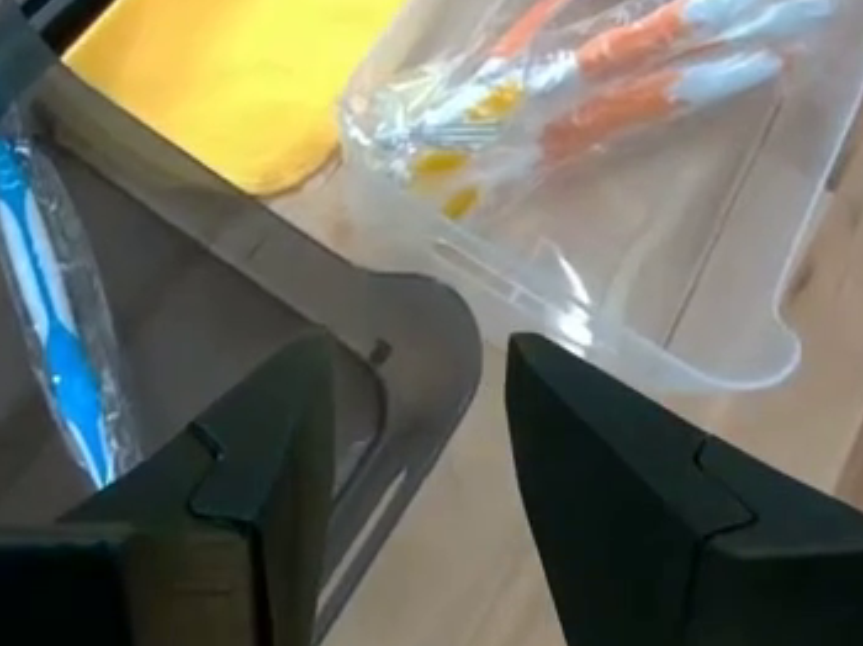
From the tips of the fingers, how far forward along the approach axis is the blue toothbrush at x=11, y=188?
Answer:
162 mm
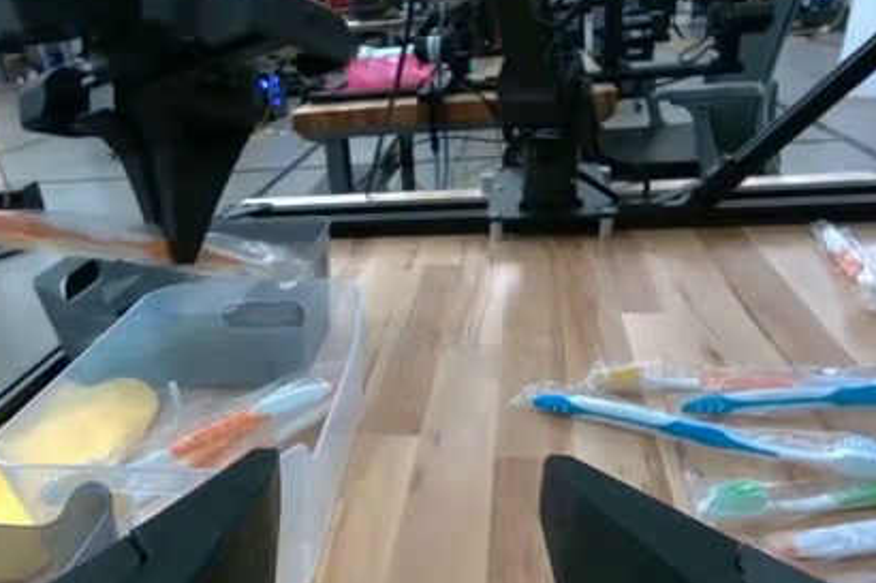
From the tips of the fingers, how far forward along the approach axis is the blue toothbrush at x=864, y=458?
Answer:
197 mm
